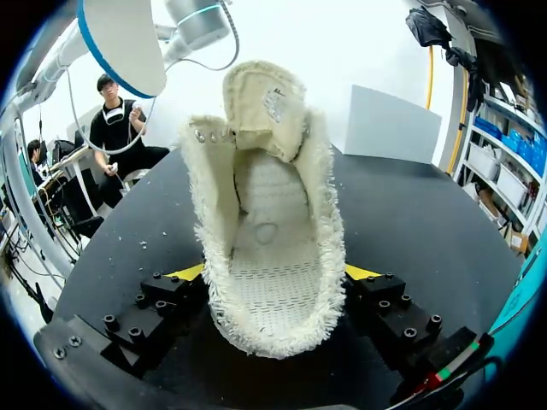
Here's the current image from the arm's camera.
camera to the padded tongue near (261, 102) distance pls
[centimeters] A rough figure will do. Digits only. Answer: 14
What's the z-distance of the spot at (295, 239) from the camera (centimeters)? A rough figure will do. Digits only. Answer: 13
Estimate the true distance between the padded tongue near (261, 102) and the spot at (185, 114). [centimeters] A rough figure will do. Digits only. Answer: 162
